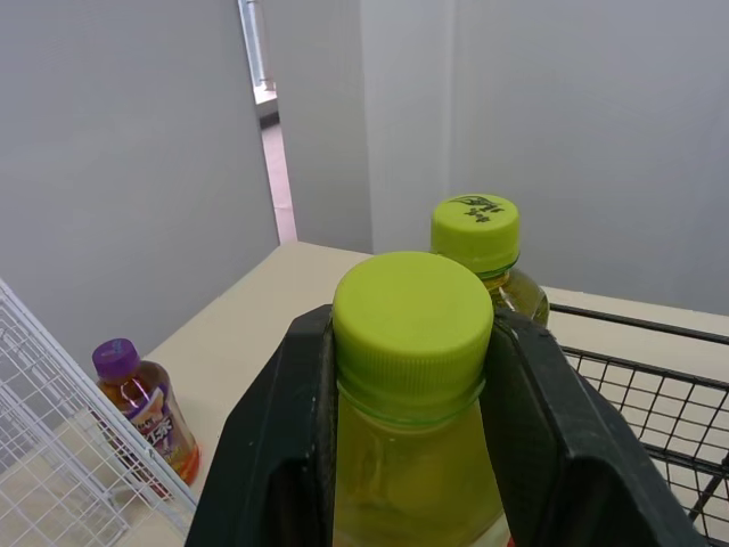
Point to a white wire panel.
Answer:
[57,463]

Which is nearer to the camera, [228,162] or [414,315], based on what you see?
[414,315]

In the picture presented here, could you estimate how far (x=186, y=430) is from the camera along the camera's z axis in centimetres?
40.4

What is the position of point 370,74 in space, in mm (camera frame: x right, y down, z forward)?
(7, -356, 785)

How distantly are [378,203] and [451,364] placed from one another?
860 millimetres

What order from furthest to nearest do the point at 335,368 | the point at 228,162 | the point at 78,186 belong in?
the point at 228,162 > the point at 78,186 > the point at 335,368

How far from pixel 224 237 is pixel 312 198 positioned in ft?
0.70

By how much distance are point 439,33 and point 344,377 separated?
1052 millimetres

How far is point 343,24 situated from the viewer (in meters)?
0.74

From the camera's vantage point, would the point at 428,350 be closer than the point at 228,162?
Yes

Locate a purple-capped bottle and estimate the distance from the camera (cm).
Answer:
[145, 406], 34.3 cm

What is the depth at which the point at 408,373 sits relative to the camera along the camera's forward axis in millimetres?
76

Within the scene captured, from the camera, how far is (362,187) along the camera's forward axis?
888 millimetres

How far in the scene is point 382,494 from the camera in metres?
0.09

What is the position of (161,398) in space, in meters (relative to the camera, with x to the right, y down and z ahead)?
(-0.166, 0.099, 0.355)

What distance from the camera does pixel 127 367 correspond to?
337 mm

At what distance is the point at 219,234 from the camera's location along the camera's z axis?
32.64 inches

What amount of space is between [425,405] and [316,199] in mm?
905

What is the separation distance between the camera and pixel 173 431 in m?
0.38
